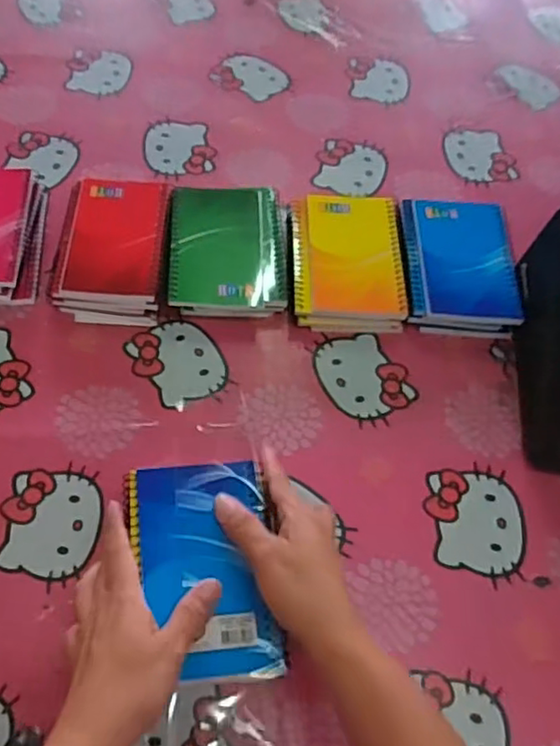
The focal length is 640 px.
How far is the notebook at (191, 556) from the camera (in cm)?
40.4
